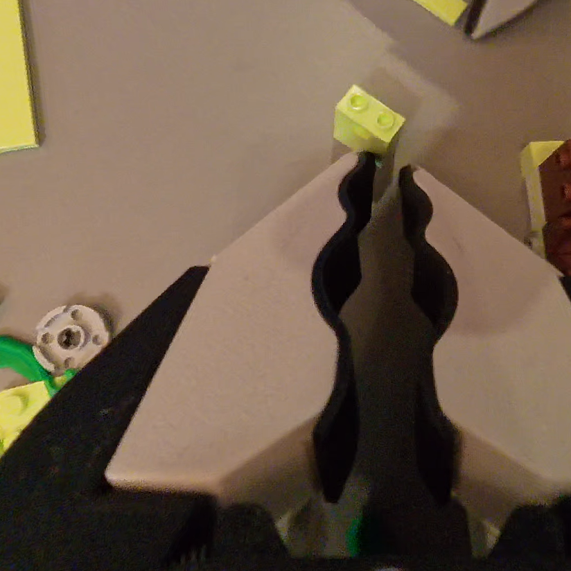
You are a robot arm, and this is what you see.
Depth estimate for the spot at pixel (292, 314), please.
~9.0cm
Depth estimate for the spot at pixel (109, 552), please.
~6.6cm
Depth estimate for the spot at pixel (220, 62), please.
~15.7cm
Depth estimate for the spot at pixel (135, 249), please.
~15.3cm
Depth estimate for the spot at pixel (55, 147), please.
~15.7cm
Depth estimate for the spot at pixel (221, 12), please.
~15.8cm
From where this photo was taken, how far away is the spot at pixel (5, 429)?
~14.6cm
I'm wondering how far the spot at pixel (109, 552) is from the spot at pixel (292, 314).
~3.8cm
